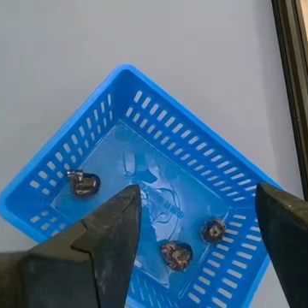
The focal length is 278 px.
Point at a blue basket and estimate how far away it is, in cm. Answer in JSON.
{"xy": [50, 184], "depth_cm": 17.8}
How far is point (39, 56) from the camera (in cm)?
21.5
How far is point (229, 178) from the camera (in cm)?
20.8
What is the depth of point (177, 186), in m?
0.23
